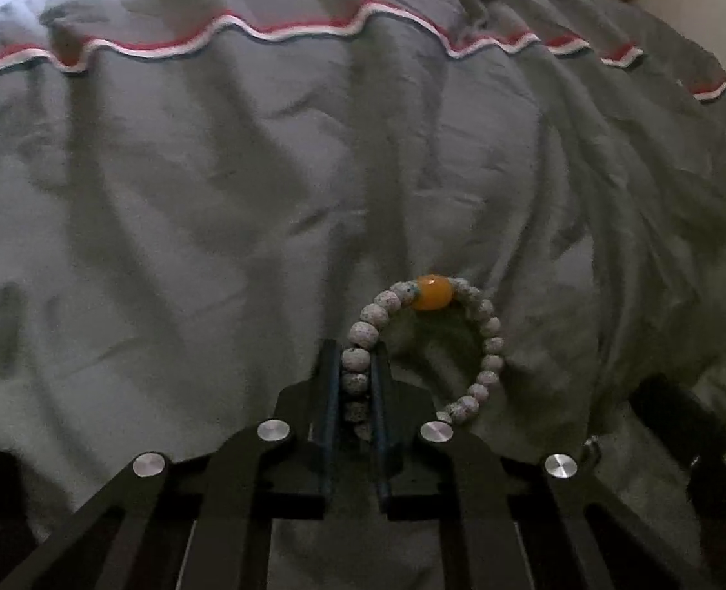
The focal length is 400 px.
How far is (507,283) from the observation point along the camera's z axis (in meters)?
0.165

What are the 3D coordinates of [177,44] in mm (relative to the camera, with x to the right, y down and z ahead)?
(-108, -143, 178)

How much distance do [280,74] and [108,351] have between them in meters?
0.146

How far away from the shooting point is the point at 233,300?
132mm

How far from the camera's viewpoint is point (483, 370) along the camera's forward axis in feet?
0.466

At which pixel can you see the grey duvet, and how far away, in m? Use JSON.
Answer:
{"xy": [166, 219], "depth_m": 0.137}

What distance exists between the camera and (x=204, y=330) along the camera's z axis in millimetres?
127

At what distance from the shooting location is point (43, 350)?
0.356 feet

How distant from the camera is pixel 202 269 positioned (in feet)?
0.439

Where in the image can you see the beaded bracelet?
(428, 348)

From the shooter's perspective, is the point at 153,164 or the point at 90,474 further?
the point at 153,164

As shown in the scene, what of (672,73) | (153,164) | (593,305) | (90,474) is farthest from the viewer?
(672,73)

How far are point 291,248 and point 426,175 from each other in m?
0.065

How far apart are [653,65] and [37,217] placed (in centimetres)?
47.3

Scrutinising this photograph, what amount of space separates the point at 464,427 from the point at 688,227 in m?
0.236

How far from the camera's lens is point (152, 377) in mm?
121

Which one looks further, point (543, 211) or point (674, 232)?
point (674, 232)

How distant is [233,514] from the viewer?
0.190ft

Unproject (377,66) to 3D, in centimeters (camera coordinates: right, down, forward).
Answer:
(0.8, -11.8, 18.2)
